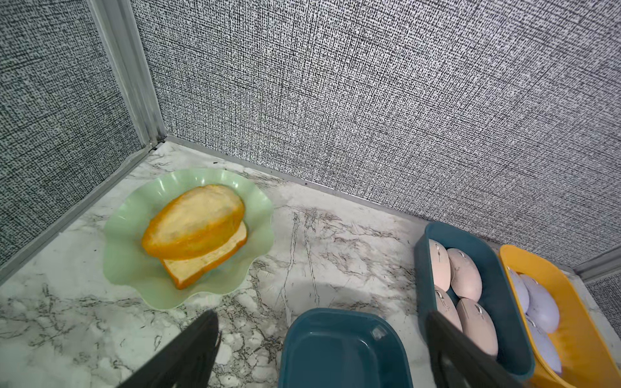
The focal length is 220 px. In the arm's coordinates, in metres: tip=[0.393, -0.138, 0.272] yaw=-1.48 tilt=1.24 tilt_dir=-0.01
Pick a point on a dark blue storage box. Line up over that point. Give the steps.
Dark blue storage box: at (516, 359)
Going straight down, the gripper lands at: (261, 382)
Offset right in the image ≈ 0.368 m
Offset up in the image ≈ 0.030 m
Image right, in the arm's axes = (cos(yaw), sin(yaw)) = (cos(-1.48), sin(-1.48)) = (0.091, -0.996)
Image up, in the arm's axes = (-sin(yaw), cos(yaw)) = (0.996, 0.091)
Move = offset right × image right + offset up × image up = 0.368 × (0.091, -0.996) + 0.030 × (0.996, 0.091) = (0.063, -0.364) m
Target = tip + move = (0.393, -0.138) + (0.063, -0.364) = (0.456, -0.502) m
Distance to move = √(0.063² + (-0.364)²) = 0.369 m
Lined up already (within 0.02 m)? 0.369 ≥ 0.02, so no
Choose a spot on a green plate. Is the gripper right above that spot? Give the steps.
Green plate: at (130, 268)
Going straight down, the gripper lands at: (261, 382)
Offset right in the image ≈ -0.189 m
Offset up in the image ≈ 0.101 m
Image right, in the arm's axes = (cos(yaw), sin(yaw)) = (cos(-1.48), sin(-1.48)) = (0.091, -0.996)
Image up, in the arm's axes = (-sin(yaw), cos(yaw)) = (0.996, 0.091)
Move = offset right × image right + offset up × image up = -0.189 × (0.091, -0.996) + 0.101 × (0.996, 0.091) = (0.083, 0.197) m
Target = tip + move = (0.393, -0.138) + (0.083, 0.197) = (0.476, 0.059) m
Distance to move = √(0.083² + 0.197²) = 0.214 m
Lined up (within 0.02 m)? 0.214 ≥ 0.02, so no
